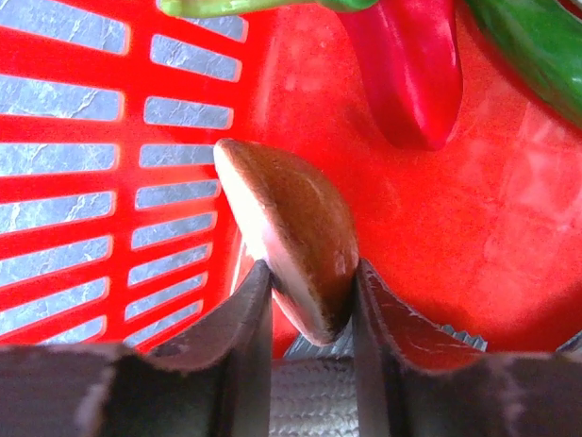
Could you work out the distance between the spot at column 490, row 142 and the red basket @ column 528, row 226? Use cm. Return JSON. -> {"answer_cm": 3.1}
What is the depth value of the spot at column 490, row 142? Use cm. Return JSON. -> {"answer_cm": 13.3}
what depth is the red basket @ column 528, row 226 at
Use cm. Return JSON. -> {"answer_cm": 13.2}
What distance separates the spot at column 191, row 343 from the camera? Use cm. Return JSON. -> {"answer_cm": 7.9}
Guess how far the spot at column 546, row 177 is from the lens. Use cm. Return JSON. -> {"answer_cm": 12.7}
Would you say the spot at column 36, row 273 lies more than 20 cm from where the camera is? Return JSON. -> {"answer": false}
